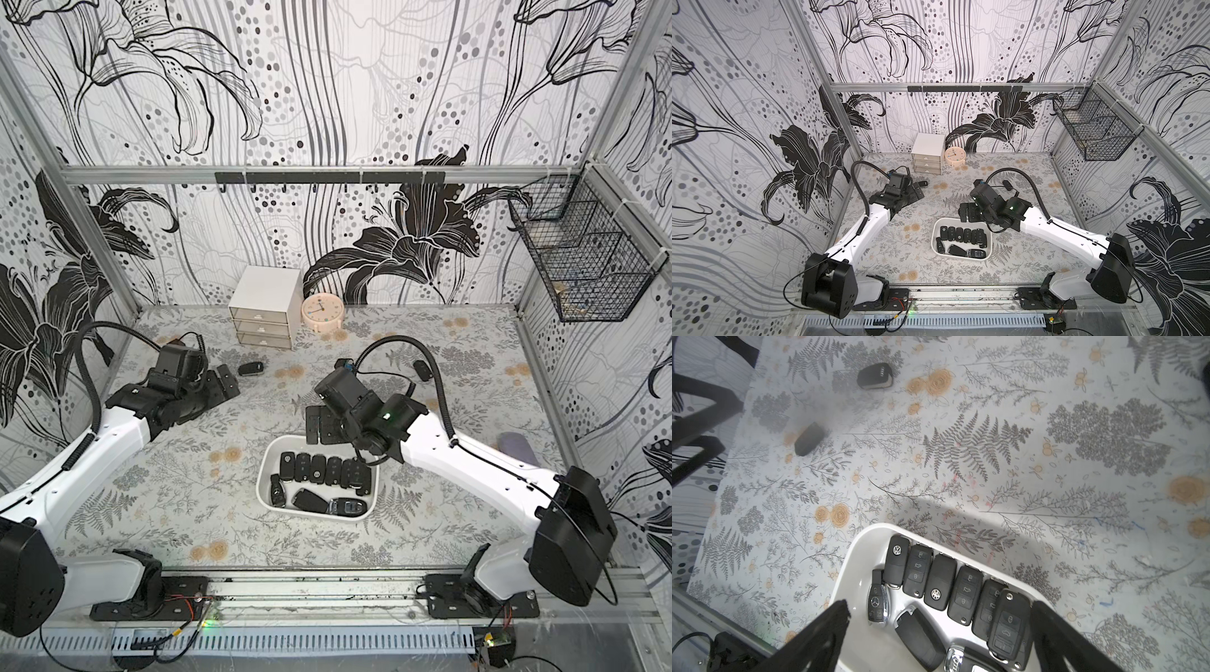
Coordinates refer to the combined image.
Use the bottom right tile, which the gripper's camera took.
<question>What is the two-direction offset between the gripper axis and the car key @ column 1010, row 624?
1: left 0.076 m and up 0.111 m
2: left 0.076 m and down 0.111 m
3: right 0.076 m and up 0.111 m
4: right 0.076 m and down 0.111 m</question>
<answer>4</answer>
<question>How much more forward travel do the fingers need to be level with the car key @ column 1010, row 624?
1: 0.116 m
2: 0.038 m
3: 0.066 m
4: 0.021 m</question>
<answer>3</answer>
